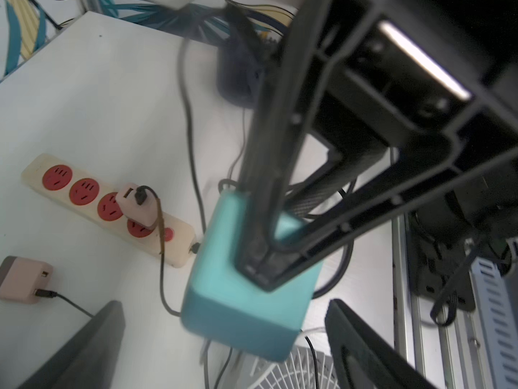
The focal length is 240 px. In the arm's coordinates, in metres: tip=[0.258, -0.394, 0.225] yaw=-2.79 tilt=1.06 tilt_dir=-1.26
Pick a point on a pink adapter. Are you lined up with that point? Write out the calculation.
Pink adapter: at (137, 207)
Spot straight below the gripper: (223, 309)
Gap right in the picture ≈ -0.084 m
Gap up in the picture ≈ 0.104 m
Picture right, in the arm's axes = (cos(yaw), sin(yaw)) = (cos(-2.79), sin(-2.79)) = (-0.939, -0.344)
Picture up, in the arm's axes = (-sin(yaw), cos(yaw)) = (0.344, -0.939)
Move = gap right × picture right + gap up × picture up = -0.084 × (-0.939, -0.344) + 0.104 × (0.344, -0.939) = (0.115, -0.069) m
Goal = tip + move = (0.258, -0.394) + (0.115, -0.069) = (0.373, -0.463) m
Length of the move = √(0.115² + (-0.069)²) = 0.134 m
Lined up (within 0.02 m)? 0.134 ≥ 0.02, so no
